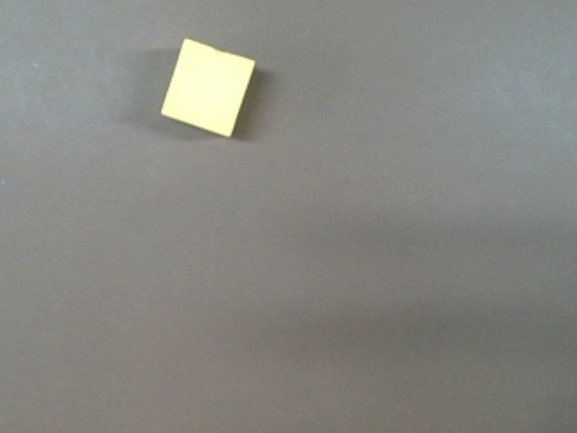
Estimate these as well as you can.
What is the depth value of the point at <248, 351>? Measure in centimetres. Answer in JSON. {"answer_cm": 62}
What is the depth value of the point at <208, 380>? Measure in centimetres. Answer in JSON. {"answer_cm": 62}
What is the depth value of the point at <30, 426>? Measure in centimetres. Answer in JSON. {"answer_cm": 61}
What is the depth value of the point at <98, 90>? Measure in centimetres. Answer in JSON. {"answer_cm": 58}
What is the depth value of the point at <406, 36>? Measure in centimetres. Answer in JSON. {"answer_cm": 61}
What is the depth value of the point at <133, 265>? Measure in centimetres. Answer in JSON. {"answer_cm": 60}
